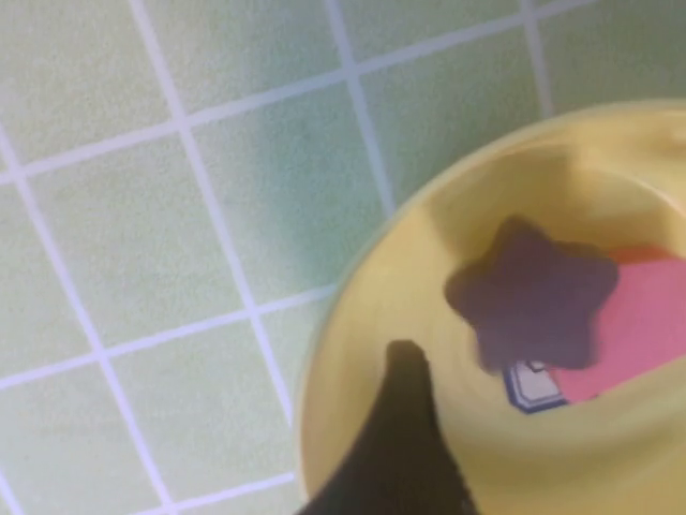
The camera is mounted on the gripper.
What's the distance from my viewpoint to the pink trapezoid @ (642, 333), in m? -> The depth is 0.153 metres.
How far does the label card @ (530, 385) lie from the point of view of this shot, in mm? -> Depth: 167 millimetres.
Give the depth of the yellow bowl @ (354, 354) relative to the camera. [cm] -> 15.7 centimetres.
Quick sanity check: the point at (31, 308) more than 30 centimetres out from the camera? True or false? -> false
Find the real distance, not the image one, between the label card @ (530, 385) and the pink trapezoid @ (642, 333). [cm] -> About 3.0 centimetres.
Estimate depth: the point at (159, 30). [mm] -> The point at (159, 30) sits about 148 millimetres away.
